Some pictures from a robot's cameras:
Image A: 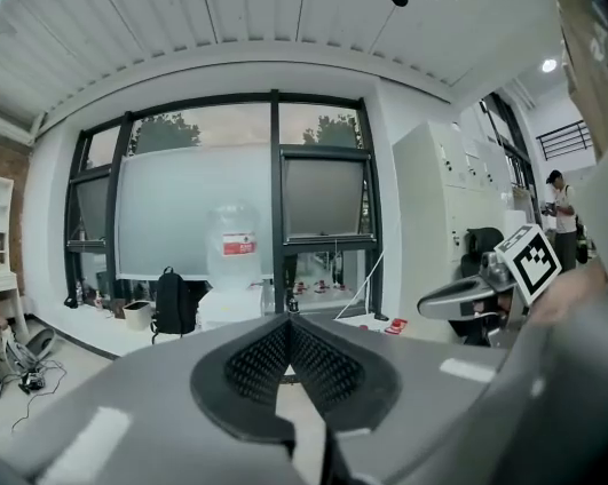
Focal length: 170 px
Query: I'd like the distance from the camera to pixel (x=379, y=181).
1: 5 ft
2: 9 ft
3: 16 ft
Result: 1: 5 ft
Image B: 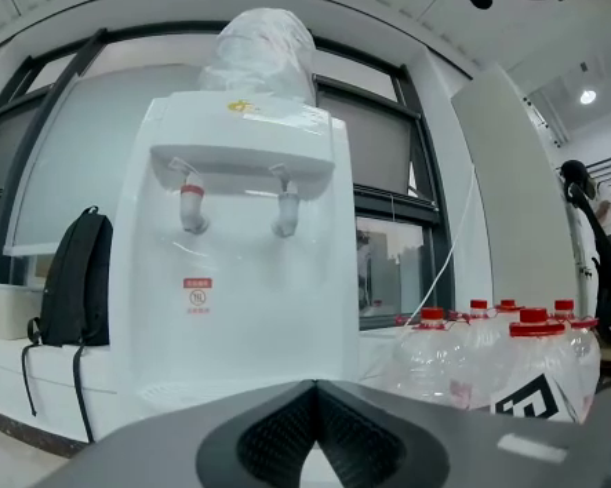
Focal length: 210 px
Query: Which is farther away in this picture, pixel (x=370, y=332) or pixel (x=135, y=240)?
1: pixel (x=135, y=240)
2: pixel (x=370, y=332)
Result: 2: pixel (x=370, y=332)
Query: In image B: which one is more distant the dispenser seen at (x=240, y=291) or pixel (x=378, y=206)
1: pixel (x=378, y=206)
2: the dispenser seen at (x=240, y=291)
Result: 1: pixel (x=378, y=206)
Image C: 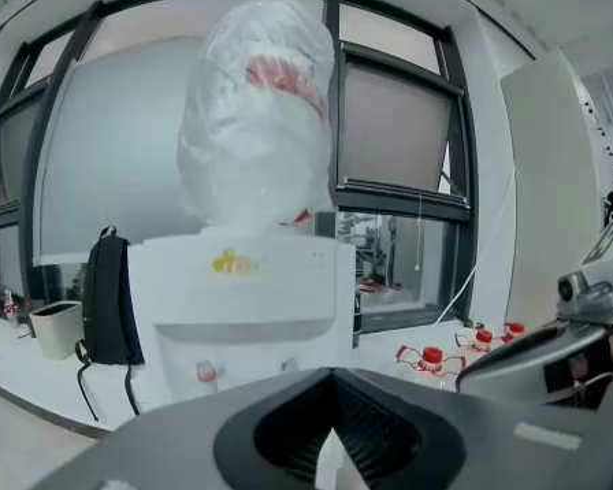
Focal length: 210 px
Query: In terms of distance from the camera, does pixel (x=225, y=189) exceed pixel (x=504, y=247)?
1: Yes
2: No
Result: 2: No
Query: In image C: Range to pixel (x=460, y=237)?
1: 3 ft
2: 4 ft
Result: 2: 4 ft
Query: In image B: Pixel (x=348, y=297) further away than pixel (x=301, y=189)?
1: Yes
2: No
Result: 2: No
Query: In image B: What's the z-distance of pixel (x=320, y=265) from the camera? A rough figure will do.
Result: 1 ft
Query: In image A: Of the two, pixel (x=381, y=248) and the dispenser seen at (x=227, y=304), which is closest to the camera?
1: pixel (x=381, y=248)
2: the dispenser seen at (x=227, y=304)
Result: 2: the dispenser seen at (x=227, y=304)
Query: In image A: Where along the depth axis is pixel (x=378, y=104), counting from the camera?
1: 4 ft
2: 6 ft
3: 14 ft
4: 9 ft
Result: 1: 4 ft
